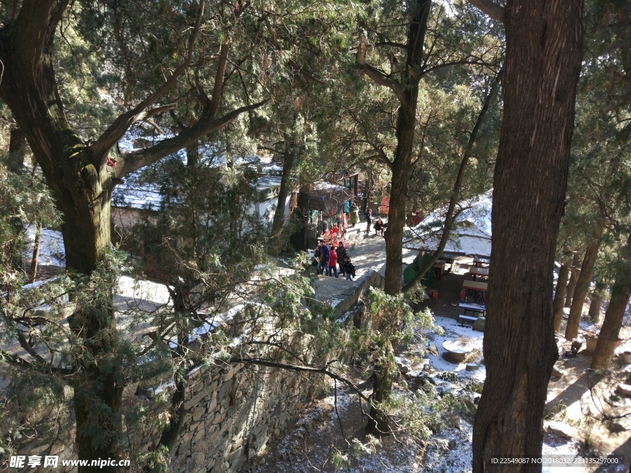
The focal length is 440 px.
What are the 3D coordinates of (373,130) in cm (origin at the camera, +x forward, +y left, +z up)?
(875, -113, 209)

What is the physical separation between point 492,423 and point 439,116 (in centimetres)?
699

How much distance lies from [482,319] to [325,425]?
22.2 feet

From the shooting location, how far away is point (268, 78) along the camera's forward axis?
5.45m

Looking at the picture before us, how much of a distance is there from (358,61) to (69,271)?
5.19 m

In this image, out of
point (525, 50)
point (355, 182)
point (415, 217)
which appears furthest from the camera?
point (355, 182)

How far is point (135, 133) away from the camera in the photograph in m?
7.94

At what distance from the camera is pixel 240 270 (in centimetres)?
505

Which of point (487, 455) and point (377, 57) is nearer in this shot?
point (487, 455)

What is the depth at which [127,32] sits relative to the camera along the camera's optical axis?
23.1ft

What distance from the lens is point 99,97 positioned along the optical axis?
9.52 meters

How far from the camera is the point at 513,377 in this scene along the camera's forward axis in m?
3.77

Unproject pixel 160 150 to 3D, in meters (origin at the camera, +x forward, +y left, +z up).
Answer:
(4.69, 1.63, 0.91)

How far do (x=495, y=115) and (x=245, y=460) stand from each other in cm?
751

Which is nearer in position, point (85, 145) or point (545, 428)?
point (85, 145)

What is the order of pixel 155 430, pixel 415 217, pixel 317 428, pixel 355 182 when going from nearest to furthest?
pixel 155 430 → pixel 317 428 → pixel 415 217 → pixel 355 182

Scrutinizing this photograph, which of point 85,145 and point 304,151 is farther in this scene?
point 304,151

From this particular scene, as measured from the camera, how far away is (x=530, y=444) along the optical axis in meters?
3.71

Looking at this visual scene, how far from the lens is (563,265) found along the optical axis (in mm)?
14070

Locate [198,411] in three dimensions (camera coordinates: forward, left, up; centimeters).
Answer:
(597, 157, -234)

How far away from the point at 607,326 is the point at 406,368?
171 inches

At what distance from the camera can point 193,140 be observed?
4.95 meters

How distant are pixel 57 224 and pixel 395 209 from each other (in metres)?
5.89
